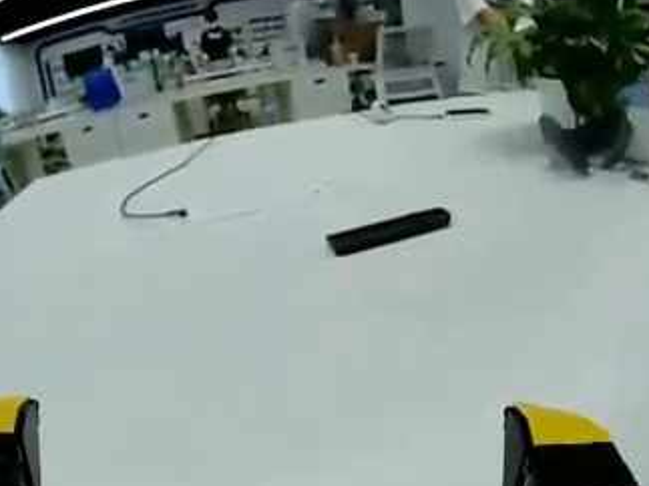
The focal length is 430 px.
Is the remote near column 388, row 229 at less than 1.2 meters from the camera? yes
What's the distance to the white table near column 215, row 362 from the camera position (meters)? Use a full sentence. From where the picture was taken, the white table near column 215, row 362 is about 0.336 meters away.
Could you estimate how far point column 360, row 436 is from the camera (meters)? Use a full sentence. The distance between the lens and point column 360, row 436 is 0.259 meters.
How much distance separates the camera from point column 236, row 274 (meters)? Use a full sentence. Point column 236, row 274 has a depth from the camera of 0.461 meters.
